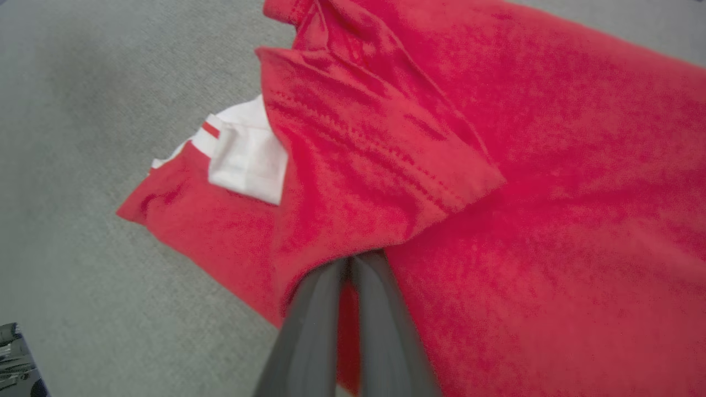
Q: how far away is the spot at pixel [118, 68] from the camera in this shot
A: 158 millimetres
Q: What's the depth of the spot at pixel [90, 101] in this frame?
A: 151 millimetres
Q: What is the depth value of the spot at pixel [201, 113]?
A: 143 millimetres
